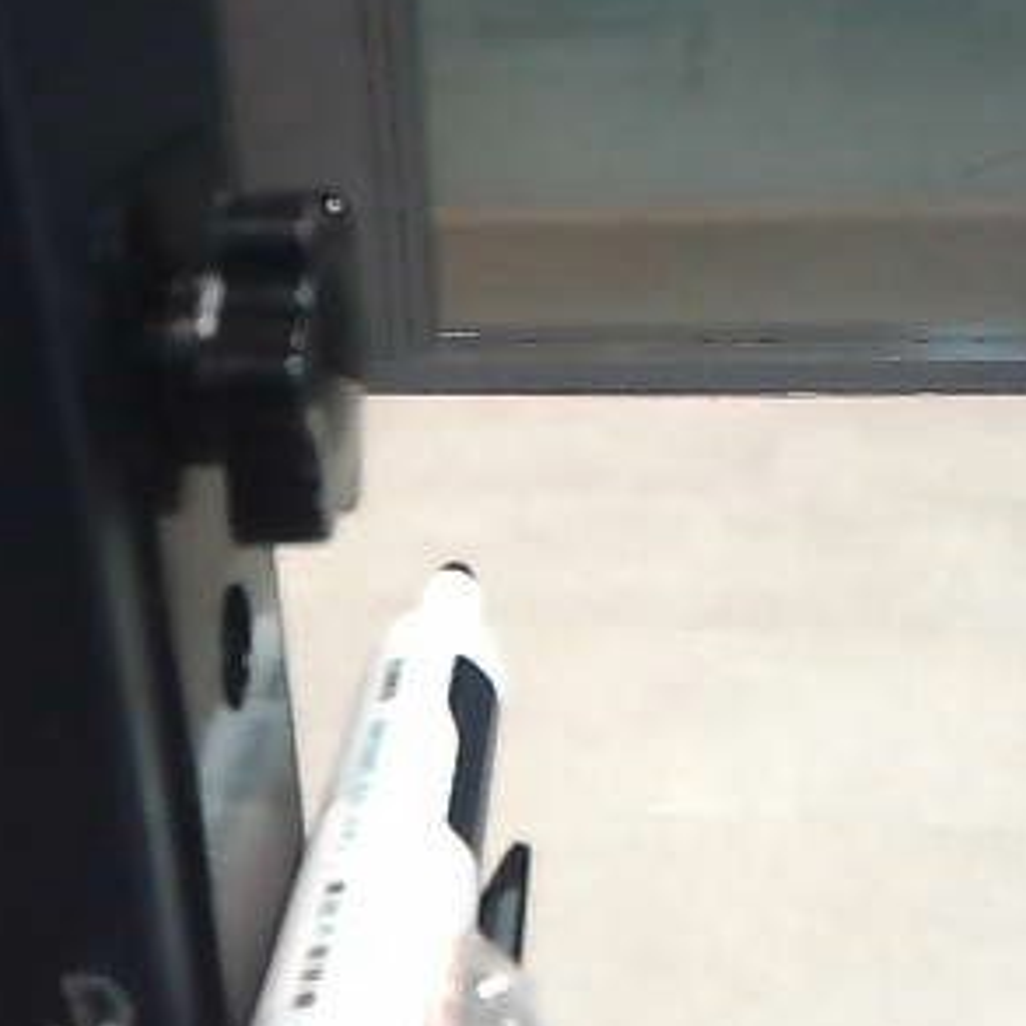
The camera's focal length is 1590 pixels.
Input: What's the camera's distance to the black knob (m)?
Output: 0.092 m
Input: From end to end, how long is the black knob (m)?
Output: 0.021 m
